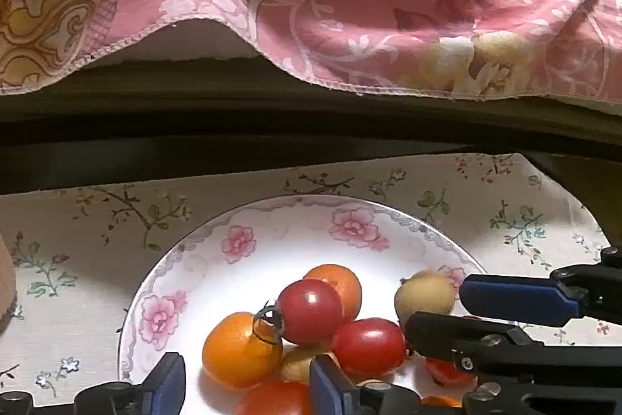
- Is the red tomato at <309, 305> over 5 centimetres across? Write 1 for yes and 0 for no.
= 0
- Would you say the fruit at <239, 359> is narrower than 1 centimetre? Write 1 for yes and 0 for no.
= 0
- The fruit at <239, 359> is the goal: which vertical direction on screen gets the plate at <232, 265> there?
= down
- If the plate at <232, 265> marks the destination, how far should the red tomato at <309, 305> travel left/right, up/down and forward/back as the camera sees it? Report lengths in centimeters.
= 3.3 to the left, 1.5 up, 4.8 forward
